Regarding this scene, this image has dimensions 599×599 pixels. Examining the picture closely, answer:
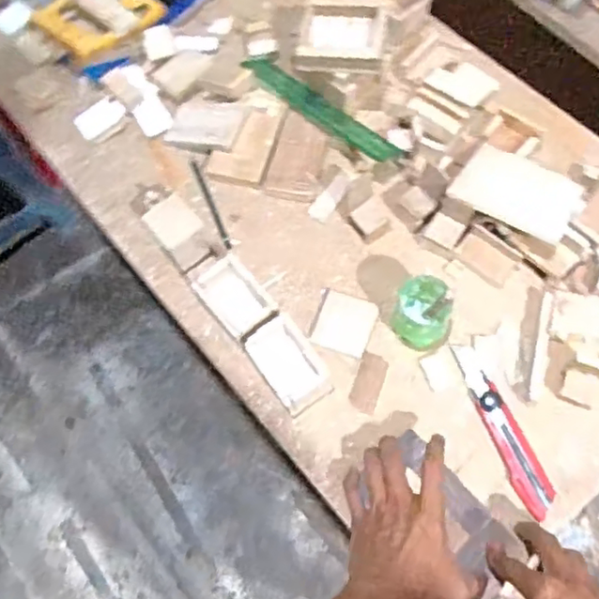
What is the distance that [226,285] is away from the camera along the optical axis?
2.252 ft

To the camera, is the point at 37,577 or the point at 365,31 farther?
the point at 37,577

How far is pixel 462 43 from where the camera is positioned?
854mm

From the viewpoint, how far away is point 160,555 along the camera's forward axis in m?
1.39

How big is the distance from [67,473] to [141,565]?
0.29 metres

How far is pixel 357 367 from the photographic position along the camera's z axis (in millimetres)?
682

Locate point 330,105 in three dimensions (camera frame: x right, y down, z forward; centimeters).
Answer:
(4.0, -24.7, 78.6)

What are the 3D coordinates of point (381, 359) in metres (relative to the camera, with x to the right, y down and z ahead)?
(0.090, 0.066, 0.684)

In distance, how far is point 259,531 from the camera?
1404 millimetres

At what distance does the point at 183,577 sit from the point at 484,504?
38.07 inches

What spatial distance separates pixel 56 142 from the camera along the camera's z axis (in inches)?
31.89

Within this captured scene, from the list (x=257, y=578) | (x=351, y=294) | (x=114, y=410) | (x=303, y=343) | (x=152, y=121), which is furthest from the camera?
(x=114, y=410)

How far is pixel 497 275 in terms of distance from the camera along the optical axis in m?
0.71

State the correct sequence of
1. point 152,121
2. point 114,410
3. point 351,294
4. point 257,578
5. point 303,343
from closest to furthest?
1. point 303,343
2. point 351,294
3. point 152,121
4. point 257,578
5. point 114,410

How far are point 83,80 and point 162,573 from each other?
1.06 m

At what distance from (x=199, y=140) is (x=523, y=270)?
43.3 cm

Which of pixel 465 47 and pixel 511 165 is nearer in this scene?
pixel 511 165

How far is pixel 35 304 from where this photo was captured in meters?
1.62

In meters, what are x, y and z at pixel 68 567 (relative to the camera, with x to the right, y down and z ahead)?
(-0.526, 0.609, 1.390)

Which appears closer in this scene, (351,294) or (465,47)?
(351,294)

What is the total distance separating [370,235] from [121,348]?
1.00m

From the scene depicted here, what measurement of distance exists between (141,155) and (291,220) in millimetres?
222

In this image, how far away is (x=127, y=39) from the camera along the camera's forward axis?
824 mm
